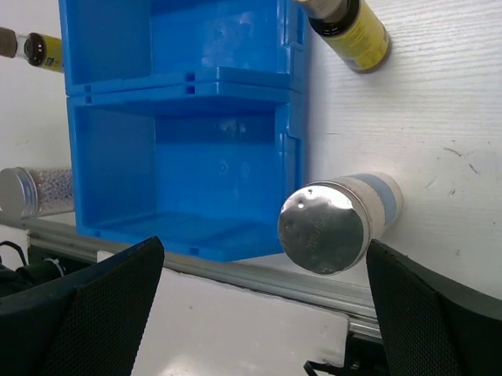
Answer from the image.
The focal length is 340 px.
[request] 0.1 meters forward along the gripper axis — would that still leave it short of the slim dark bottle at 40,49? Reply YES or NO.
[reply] YES.
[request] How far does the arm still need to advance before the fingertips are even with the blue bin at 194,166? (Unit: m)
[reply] 0.231 meters.
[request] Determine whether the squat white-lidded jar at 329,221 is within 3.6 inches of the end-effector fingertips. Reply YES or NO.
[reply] YES.
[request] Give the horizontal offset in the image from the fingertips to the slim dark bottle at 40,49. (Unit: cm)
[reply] Left 26.7 centimeters.
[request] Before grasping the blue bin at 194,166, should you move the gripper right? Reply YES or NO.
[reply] NO.
